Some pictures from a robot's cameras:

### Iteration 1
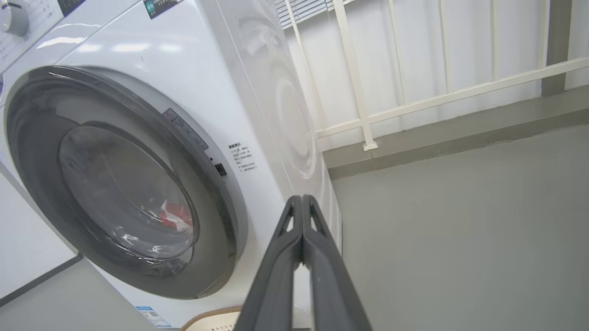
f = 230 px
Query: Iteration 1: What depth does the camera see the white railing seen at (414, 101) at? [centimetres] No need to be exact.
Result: 113 centimeters.

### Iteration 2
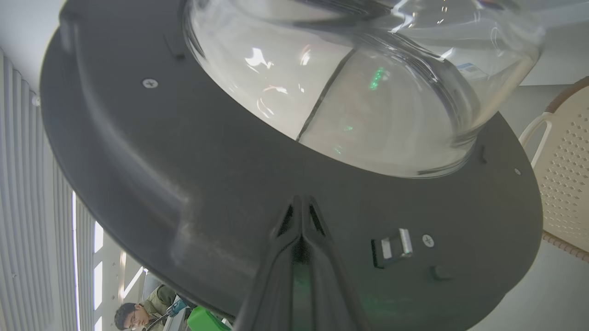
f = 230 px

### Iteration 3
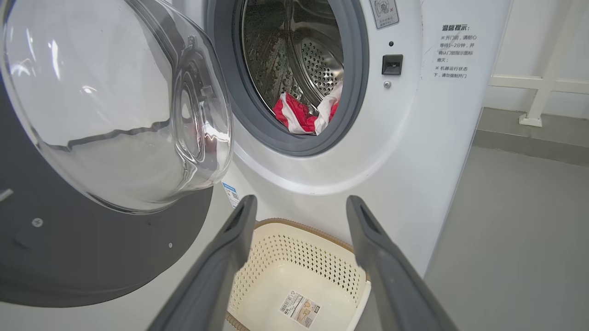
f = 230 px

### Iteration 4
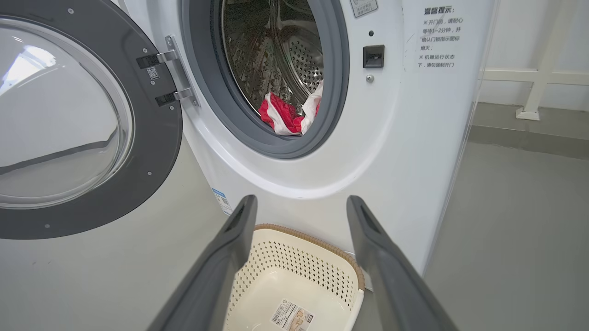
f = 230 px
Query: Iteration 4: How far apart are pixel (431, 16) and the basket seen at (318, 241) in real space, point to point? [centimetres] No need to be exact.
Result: 40 centimeters.
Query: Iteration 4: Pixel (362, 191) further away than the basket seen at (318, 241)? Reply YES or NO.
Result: NO.

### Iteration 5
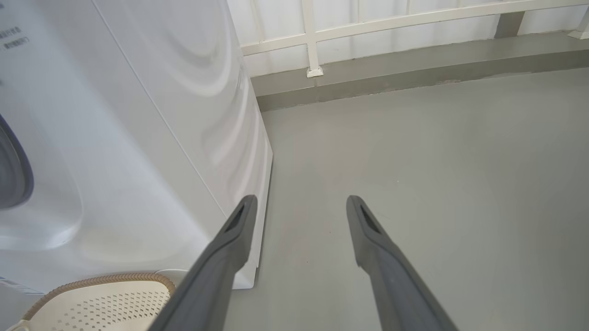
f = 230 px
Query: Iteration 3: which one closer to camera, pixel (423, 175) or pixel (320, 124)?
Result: Pixel (423, 175).
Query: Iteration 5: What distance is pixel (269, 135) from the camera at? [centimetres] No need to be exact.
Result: 85 centimeters.

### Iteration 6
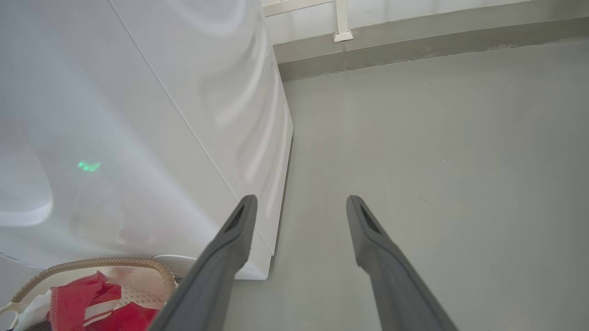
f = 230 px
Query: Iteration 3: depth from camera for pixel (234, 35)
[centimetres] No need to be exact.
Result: 46 centimeters.
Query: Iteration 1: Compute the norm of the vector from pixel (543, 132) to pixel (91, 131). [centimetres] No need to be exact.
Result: 150 centimeters.
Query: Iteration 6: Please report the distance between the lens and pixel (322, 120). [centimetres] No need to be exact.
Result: 66 centimeters.
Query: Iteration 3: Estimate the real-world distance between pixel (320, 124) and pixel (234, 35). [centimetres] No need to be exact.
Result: 26 centimeters.
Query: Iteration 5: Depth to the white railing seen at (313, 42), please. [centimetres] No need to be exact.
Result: 92 centimeters.
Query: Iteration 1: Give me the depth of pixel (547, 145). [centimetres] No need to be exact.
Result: 81 centimeters.
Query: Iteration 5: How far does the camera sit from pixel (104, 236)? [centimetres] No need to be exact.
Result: 30 centimeters.
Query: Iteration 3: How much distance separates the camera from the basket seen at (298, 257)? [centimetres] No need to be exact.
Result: 56 centimeters.
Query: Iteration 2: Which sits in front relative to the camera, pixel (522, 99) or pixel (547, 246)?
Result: Pixel (547, 246).
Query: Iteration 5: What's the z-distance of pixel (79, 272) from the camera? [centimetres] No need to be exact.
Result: 38 centimeters.
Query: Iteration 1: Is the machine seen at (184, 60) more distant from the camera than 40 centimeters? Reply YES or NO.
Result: NO.
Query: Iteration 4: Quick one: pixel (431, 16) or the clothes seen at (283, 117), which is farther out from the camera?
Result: The clothes seen at (283, 117).
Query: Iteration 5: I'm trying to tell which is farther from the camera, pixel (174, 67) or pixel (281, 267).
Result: Pixel (281, 267).
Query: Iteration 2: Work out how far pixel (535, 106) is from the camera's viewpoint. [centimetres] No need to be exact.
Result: 47 centimeters.
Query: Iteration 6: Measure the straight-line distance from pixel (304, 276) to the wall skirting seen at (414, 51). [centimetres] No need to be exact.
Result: 81 centimeters.
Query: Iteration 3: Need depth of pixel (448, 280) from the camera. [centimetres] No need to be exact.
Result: 49 centimeters.
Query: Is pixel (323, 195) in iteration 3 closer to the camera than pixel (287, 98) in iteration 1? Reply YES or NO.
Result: YES.
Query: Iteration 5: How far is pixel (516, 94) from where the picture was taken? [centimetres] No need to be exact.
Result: 73 centimeters.
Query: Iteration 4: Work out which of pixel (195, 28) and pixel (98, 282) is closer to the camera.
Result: Pixel (195, 28).
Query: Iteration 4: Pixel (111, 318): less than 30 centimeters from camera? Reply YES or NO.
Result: NO.
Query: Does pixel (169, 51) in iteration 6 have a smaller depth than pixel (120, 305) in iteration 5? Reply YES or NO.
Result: YES.
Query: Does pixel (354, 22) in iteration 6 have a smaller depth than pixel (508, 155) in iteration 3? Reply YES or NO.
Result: NO.
